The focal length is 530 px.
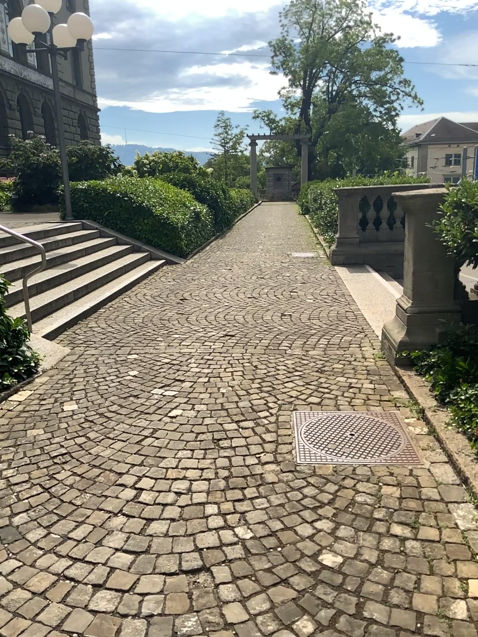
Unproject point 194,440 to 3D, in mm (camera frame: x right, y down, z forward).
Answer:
(-262, 771, 3162)

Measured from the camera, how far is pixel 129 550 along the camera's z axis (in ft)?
7.25

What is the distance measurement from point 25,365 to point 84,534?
234 cm

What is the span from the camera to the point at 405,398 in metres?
3.76

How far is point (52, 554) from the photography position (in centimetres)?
220

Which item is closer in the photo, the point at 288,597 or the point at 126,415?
the point at 288,597

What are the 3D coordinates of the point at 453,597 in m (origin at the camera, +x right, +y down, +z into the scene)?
(0.79, 1.05, 1.94)

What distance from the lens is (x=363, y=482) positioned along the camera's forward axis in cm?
268

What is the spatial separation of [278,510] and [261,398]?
1.28 metres

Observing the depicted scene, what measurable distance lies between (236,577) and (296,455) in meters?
0.98

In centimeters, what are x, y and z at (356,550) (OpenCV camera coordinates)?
(49, 99, 221)

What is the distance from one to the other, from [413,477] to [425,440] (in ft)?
1.51

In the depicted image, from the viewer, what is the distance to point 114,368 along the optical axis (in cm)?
455

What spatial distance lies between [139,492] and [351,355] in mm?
2448

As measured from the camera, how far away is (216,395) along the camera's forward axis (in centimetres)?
379

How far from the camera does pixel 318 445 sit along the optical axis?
3066 mm

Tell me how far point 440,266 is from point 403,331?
60cm

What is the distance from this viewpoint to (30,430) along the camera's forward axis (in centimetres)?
337

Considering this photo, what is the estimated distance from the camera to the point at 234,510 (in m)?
2.49
